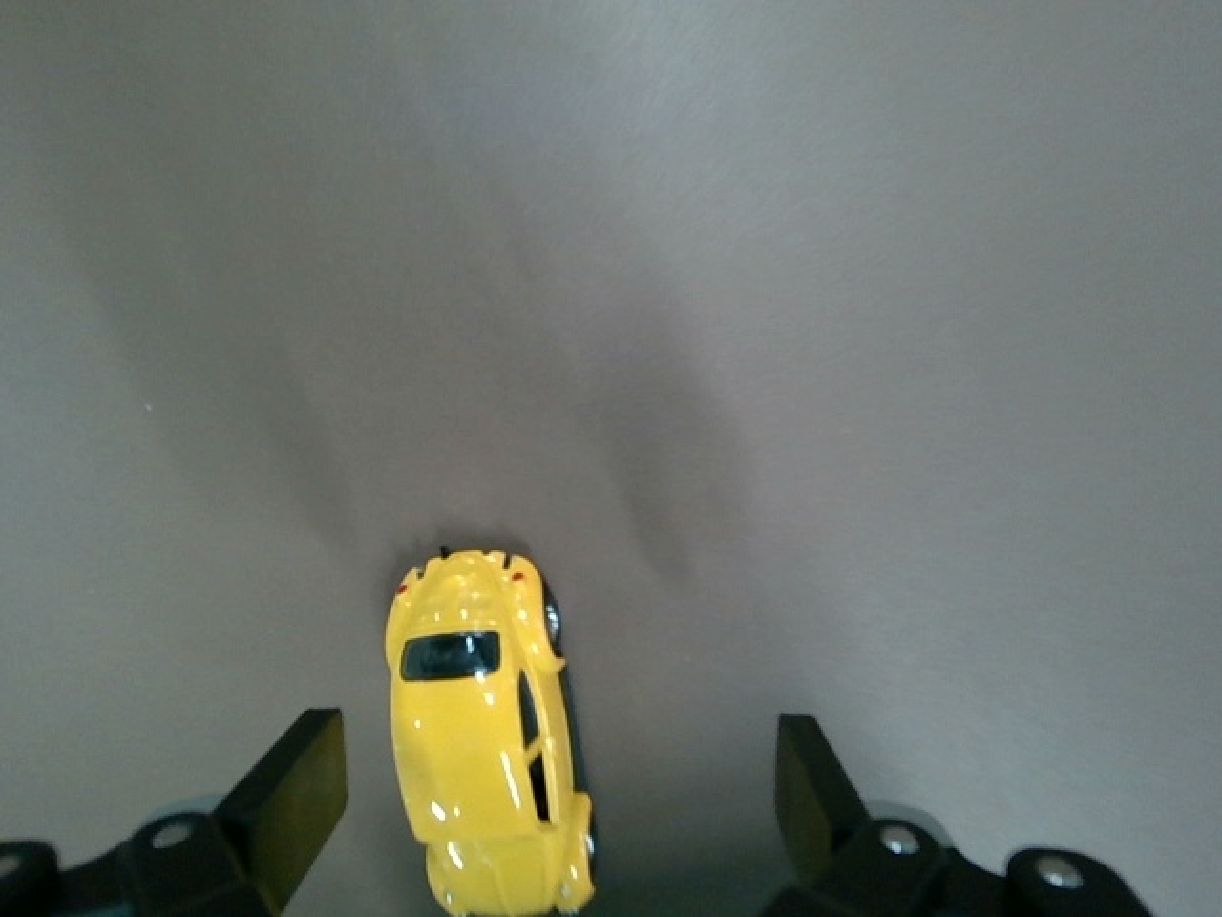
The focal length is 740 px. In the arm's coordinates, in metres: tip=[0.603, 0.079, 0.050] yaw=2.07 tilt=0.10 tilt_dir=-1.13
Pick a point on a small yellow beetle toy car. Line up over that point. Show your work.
Small yellow beetle toy car: at (484, 736)
Going straight down, the gripper lands at: (595, 645)
Error right in the picture ≈ -0.023 m
Error up in the picture ≈ -0.011 m
Picture right, in the arm's axes = (cos(yaw), sin(yaw)) = (cos(2.07), sin(2.07)) = (-0.479, 0.878)
Picture up, in the arm's axes = (-sin(yaw), cos(yaw)) = (-0.878, -0.479)
Move = error right · picture right + error up · picture up = -0.023 · (-0.479, 0.878) + (-0.011) · (-0.878, -0.479) = (0.021, -0.015) m
New position = tip + move = (0.603, 0.079) + (0.021, -0.015) = (0.624, 0.064) m
Length of the move = √(0.021² + (-0.015)²) = 0.026 m
Lined up already (within 0.02 m)? 0.026 ≥ 0.02, so no
